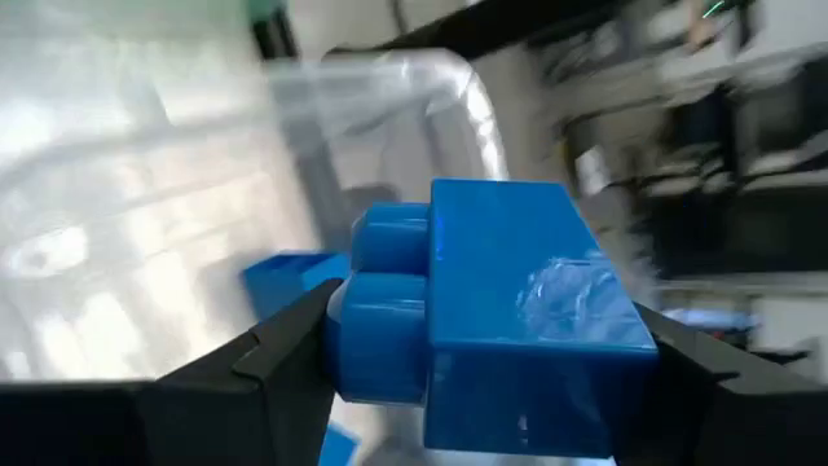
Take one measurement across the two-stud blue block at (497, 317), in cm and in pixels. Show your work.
Real span ~ 5.8 cm
Endpoints: (329, 311), (642, 323)
Span in pixels = sqrt((642 - 329)**2 + (323 - 311)**2) = 313 px
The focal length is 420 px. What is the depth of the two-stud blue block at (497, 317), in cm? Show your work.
Depth = focal length * real span / span in pixels = 420 * 5.8 / 313 = 7.8 cm
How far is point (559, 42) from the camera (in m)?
2.682
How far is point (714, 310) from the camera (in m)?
3.975
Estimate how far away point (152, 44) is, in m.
0.232
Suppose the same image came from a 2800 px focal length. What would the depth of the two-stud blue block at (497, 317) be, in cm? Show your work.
Depth = focal length * real span / span in pixels = 2800 * 5.8 / 313 = 51.9 cm
